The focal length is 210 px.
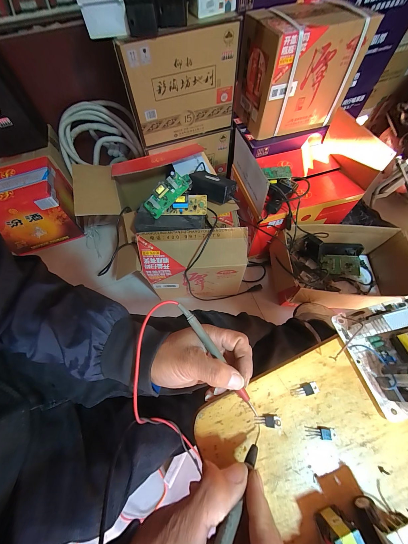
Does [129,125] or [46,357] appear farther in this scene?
[129,125]

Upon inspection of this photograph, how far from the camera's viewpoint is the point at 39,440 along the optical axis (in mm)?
314

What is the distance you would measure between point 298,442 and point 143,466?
0.908 ft

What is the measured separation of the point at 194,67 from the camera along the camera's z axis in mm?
637

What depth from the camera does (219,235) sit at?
57.1 centimetres

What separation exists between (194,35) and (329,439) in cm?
92.2

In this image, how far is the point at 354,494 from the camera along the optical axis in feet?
0.69

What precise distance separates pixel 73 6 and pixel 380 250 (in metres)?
1.38

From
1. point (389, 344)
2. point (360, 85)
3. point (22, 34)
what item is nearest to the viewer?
point (389, 344)

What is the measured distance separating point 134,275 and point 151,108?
0.63m

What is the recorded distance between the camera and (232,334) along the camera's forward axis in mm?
262

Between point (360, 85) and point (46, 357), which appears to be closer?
point (46, 357)

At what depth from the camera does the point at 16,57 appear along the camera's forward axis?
743 millimetres

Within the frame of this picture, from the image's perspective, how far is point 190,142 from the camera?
0.86 m

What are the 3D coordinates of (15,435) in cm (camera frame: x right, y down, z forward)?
(-25.7, 22.0, 28.4)

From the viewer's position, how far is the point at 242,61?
2.376 ft

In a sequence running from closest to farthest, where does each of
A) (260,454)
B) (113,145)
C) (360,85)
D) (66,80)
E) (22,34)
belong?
(260,454), (22,34), (66,80), (360,85), (113,145)

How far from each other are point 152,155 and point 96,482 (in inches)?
37.07

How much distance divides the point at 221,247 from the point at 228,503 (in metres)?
0.49

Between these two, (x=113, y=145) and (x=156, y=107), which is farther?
(x=113, y=145)

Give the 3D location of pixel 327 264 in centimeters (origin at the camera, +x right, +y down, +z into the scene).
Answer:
(48.8, -3.5, 86.7)

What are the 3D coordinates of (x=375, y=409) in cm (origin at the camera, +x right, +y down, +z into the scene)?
(18.1, 14.4, 24.3)

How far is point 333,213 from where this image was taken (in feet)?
2.60
